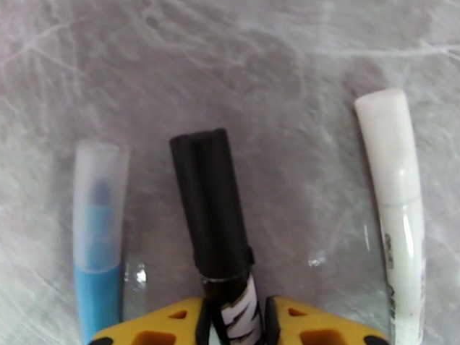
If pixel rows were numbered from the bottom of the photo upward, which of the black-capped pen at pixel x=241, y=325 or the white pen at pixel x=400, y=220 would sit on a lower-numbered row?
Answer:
The black-capped pen
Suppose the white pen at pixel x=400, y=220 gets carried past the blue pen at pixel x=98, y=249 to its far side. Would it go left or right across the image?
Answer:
Left
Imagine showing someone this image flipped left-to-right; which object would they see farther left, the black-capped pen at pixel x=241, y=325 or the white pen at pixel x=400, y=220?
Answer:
The white pen
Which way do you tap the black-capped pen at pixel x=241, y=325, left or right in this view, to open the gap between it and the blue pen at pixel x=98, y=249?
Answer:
Right
